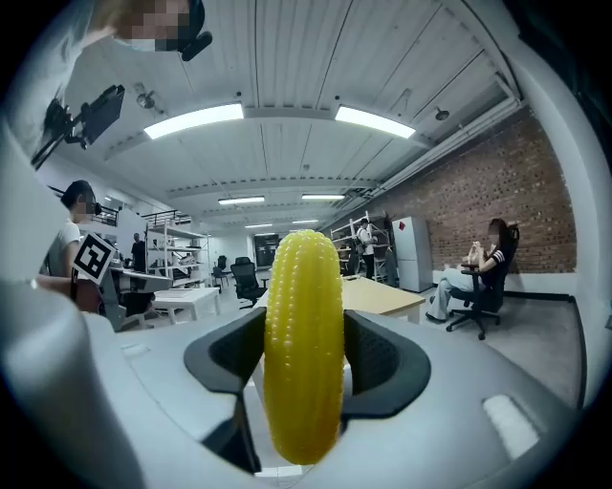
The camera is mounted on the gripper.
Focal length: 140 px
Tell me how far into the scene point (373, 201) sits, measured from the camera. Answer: 418 centimeters
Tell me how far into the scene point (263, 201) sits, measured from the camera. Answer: 439 centimeters
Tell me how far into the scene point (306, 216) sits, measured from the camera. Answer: 536 centimeters
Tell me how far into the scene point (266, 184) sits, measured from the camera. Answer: 315 centimeters
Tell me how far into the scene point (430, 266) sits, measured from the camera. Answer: 238 centimeters
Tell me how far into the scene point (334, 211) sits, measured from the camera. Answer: 535 centimeters
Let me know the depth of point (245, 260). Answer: 282 centimeters
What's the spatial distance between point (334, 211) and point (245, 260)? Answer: 372 centimeters
